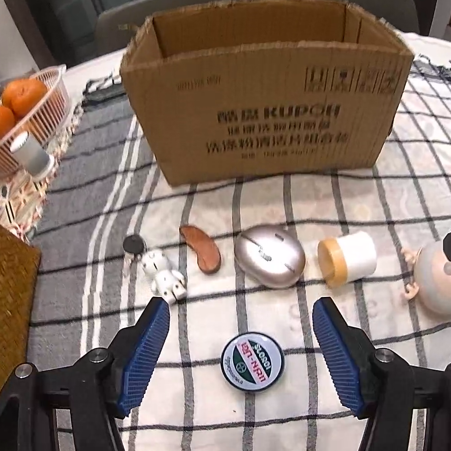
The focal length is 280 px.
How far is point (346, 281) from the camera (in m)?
0.207
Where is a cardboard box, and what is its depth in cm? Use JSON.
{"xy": [274, 84], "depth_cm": 18.3}
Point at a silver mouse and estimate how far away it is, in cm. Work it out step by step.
Location: (267, 252)
Edge pixels: (239, 234), (300, 275)
Span in pixels = √((300 - 239)² + (275 - 234)²) = 73 px
Physical span ≈ 6.1 cm
Depth = focal length × physical span / span in pixels = 280 × 6.1 / 73 = 23.4 cm
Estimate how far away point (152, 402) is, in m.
0.195
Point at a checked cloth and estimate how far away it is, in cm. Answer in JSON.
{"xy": [202, 443], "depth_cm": 17.6}
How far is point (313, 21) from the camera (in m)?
0.243
